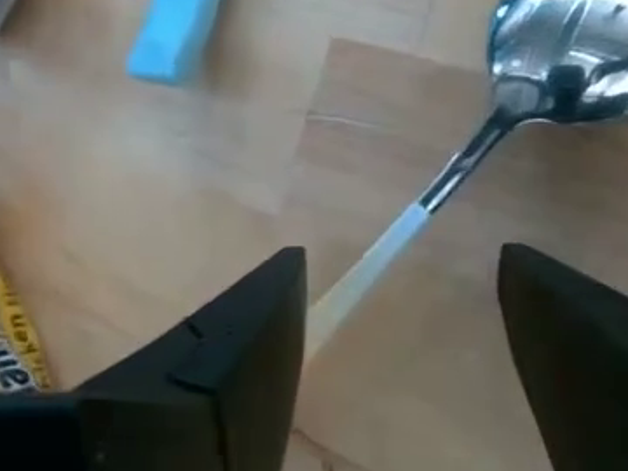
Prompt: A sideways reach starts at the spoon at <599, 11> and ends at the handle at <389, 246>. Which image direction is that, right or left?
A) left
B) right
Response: A) left

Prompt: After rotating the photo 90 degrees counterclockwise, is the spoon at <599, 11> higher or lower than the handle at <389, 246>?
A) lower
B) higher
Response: B) higher

